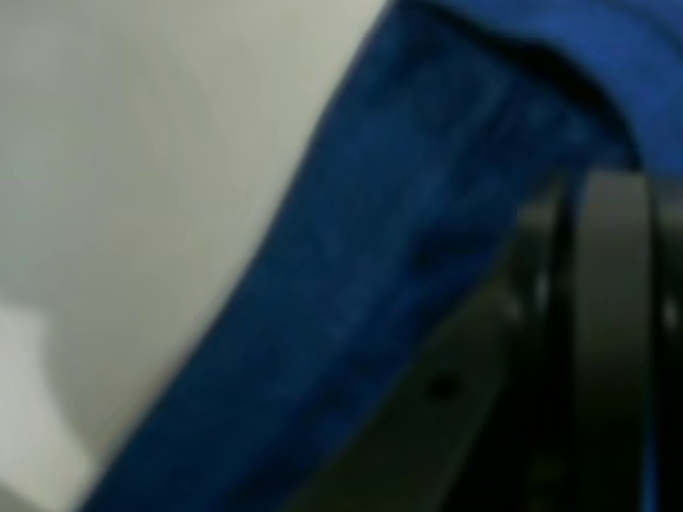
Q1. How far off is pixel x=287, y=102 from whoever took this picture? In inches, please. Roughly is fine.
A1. 8 inches.

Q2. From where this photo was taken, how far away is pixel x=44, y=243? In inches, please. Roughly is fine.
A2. 10 inches.

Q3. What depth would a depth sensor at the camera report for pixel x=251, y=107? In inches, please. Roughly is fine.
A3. 9 inches.

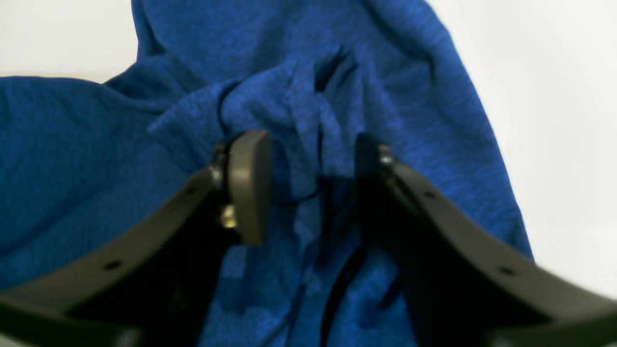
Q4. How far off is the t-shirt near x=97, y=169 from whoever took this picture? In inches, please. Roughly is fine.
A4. 6 inches.

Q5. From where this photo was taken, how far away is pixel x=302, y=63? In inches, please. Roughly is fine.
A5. 5 inches.

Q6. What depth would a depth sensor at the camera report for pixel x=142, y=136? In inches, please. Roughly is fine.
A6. 6 inches.

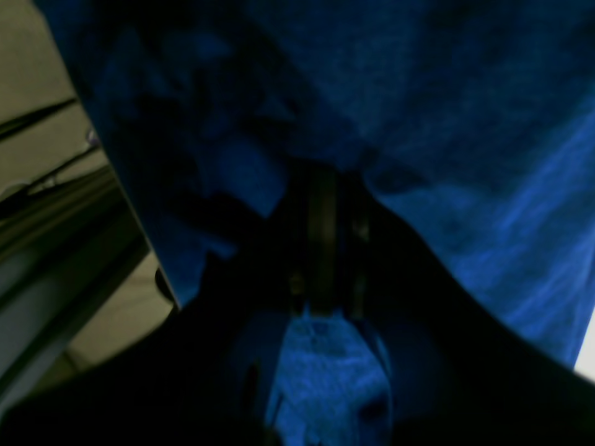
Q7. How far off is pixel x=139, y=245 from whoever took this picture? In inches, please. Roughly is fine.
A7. 10 inches.

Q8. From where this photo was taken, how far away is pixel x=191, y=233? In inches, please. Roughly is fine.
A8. 6 inches.

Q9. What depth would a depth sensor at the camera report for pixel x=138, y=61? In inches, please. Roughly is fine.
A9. 5 inches.

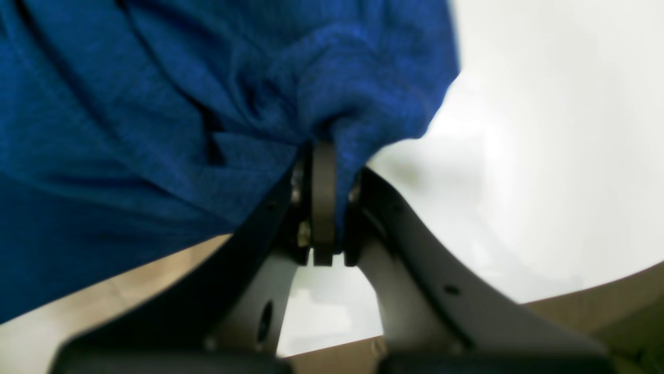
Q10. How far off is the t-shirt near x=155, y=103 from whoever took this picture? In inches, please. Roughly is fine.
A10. 5 inches.

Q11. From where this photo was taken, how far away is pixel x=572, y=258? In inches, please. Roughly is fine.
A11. 5 inches.

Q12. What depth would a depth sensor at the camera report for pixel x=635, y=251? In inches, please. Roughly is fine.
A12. 5 inches.

